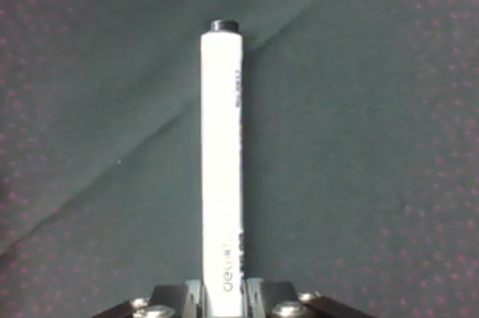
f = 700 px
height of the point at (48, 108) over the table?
It's 0 millimeters up.
